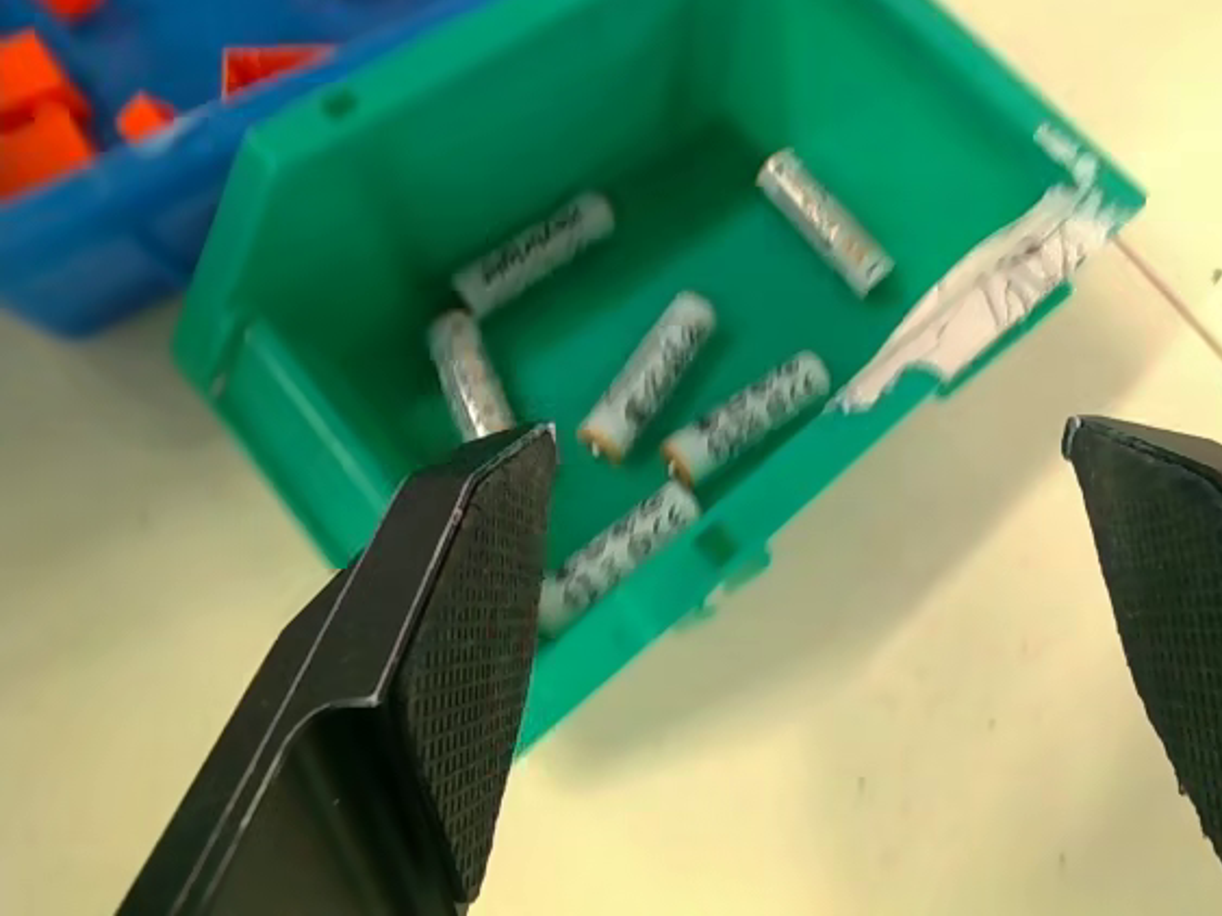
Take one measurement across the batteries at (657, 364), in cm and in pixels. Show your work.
Actual span ~ 5.2 cm
Endpoints: (595, 452), (704, 300)
Apparent span = sqrt((704 - 595)**2 + (452 - 300)**2) = 187 px
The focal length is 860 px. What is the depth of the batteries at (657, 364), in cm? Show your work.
Distance = focal length * actual span / apparent span = 860 * 5.2 / 187 = 23.9 cm
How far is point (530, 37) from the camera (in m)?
0.18
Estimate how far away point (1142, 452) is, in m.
0.09
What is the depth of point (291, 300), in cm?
18.6
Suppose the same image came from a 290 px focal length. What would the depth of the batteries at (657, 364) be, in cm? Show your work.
Distance = focal length * actual span / apparent span = 290 * 5.2 / 187 = 8.1 cm
